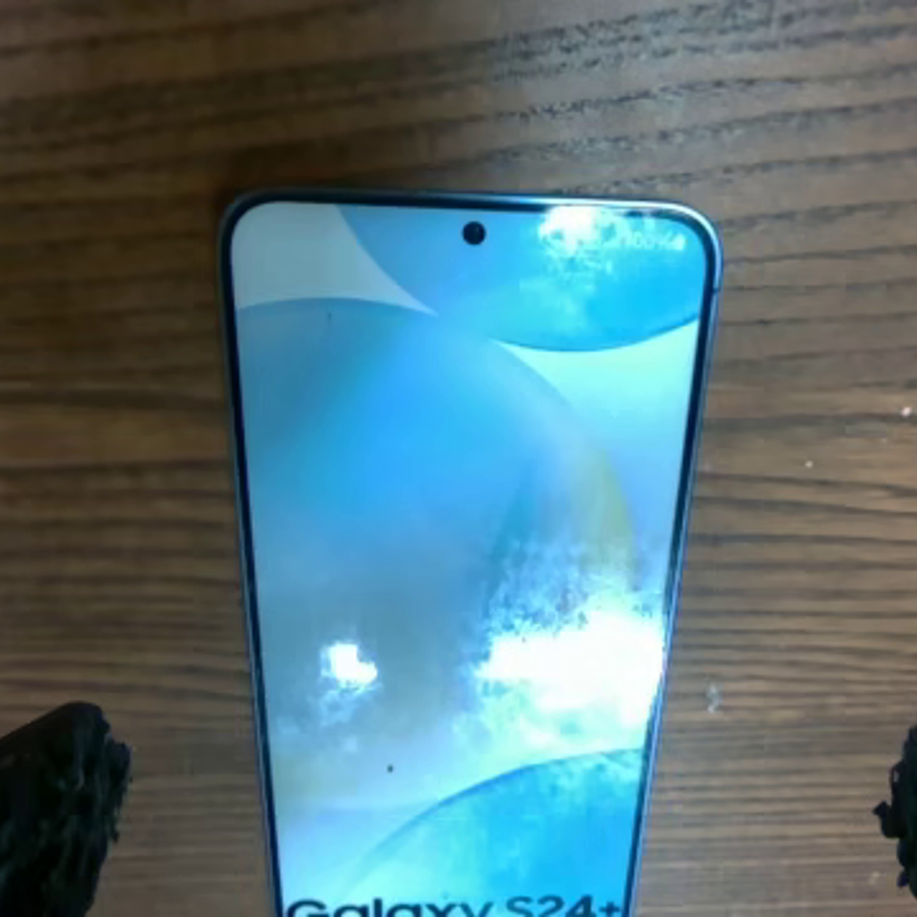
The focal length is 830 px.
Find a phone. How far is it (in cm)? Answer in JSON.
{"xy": [472, 329], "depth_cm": 12.8}
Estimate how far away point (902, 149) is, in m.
0.13
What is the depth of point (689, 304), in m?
0.13
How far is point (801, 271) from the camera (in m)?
0.14
